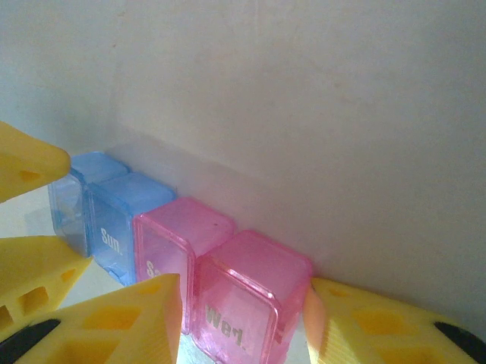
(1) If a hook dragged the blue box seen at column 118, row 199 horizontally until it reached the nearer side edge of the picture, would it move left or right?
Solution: Left.
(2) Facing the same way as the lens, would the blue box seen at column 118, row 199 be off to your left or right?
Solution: Left.
